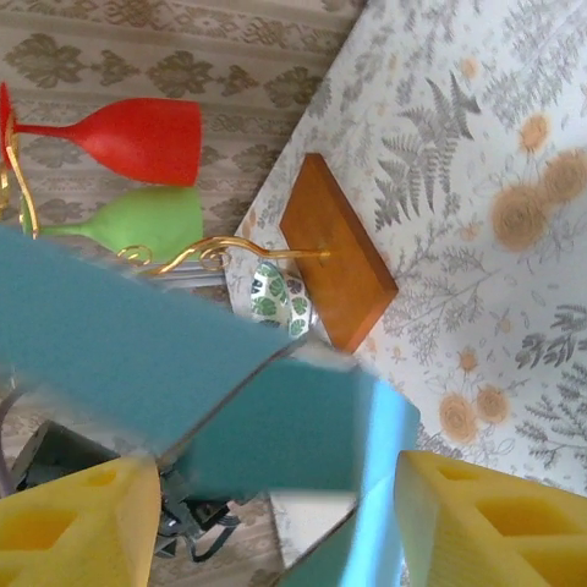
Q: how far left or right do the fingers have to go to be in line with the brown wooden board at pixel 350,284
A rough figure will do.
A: right 0.08 m
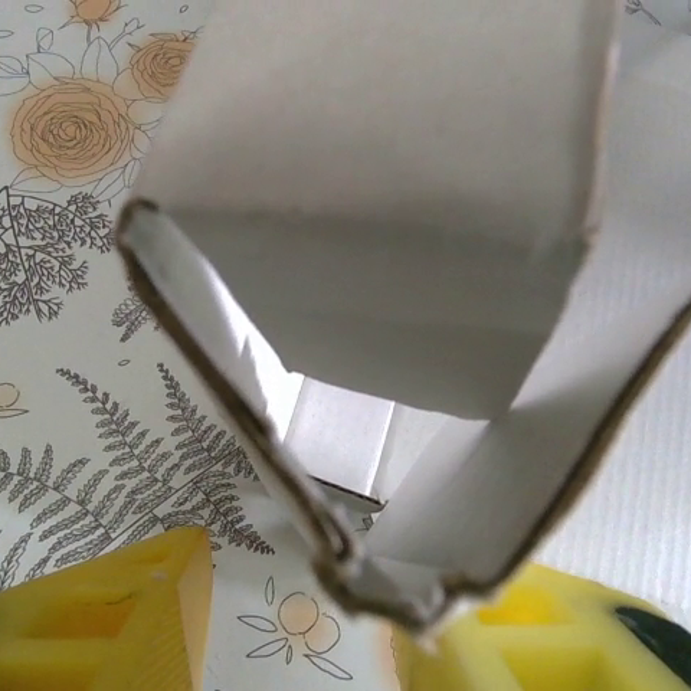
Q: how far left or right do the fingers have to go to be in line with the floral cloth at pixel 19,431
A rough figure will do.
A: left 0.08 m
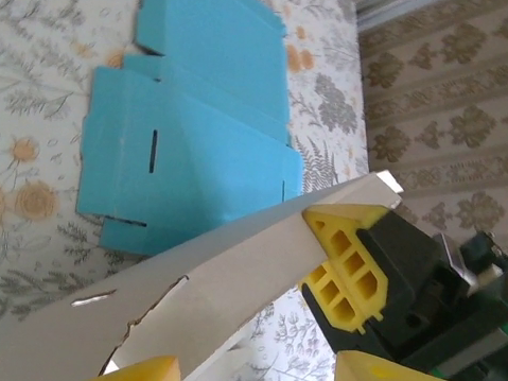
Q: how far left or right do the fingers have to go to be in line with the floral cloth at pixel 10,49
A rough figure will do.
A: left 0.18 m
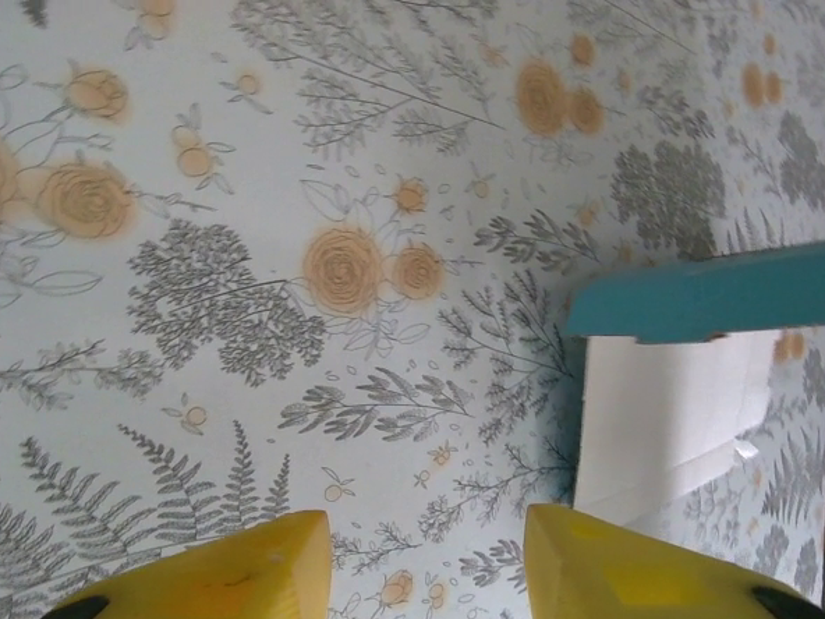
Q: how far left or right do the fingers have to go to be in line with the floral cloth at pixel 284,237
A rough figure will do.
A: left 0.06 m
